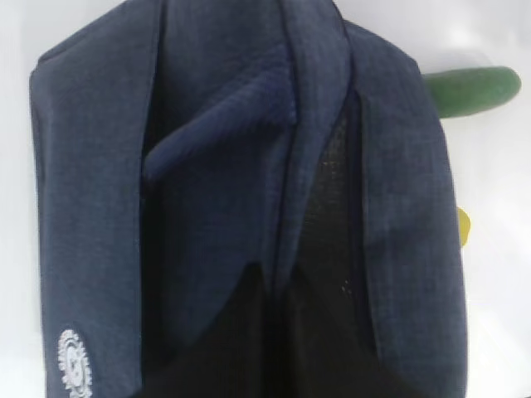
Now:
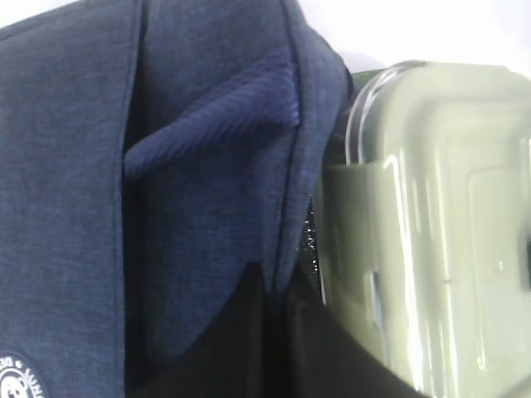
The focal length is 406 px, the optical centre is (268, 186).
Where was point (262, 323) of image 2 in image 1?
on the gripper
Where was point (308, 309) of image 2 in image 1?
on the gripper
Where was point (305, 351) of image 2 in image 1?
on the gripper
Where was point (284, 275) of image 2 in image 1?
on the gripper
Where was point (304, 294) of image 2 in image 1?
on the gripper
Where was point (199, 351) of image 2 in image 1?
on the gripper
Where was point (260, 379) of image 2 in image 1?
on the gripper
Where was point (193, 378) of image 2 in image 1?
on the gripper
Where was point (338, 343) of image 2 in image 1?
on the gripper
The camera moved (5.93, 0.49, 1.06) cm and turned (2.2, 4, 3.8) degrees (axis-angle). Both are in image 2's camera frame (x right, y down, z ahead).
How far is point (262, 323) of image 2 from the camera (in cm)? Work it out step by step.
In image 1: it moves with the camera, so can't triangulate
Depth by eye ≈ 8.8 cm
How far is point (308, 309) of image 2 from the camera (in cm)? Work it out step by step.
In image 1: it moves with the camera, so can't triangulate
Depth by eye ≈ 9.0 cm
